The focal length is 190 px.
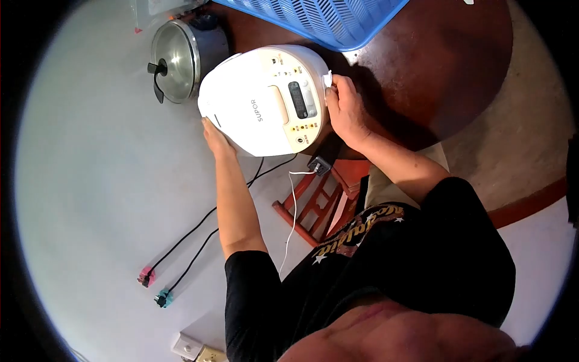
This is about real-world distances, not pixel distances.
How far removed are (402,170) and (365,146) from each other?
0.260 ft

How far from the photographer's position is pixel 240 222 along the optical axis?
1.166 ft

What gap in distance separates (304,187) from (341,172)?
0.999ft

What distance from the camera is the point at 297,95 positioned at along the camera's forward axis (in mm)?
296

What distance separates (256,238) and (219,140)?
0.777ft

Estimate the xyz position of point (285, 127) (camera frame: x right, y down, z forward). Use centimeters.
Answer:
(-2.5, -10.3, 34.4)

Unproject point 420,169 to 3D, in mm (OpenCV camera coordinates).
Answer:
(211, -22, 273)

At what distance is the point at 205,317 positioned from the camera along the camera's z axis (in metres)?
0.45

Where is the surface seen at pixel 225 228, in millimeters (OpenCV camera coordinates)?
(-148, 95, 347)

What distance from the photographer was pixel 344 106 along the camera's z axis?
0.932ft

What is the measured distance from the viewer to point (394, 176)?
0.31 m

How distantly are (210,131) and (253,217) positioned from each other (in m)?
0.23

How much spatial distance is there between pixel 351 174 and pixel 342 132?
28.60 inches

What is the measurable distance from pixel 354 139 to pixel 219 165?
0.950ft

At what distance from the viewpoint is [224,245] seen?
13.29 inches

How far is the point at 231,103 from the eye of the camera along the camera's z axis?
34.2cm

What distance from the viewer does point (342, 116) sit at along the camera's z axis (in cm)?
28.9

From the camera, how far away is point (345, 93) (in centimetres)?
28.2
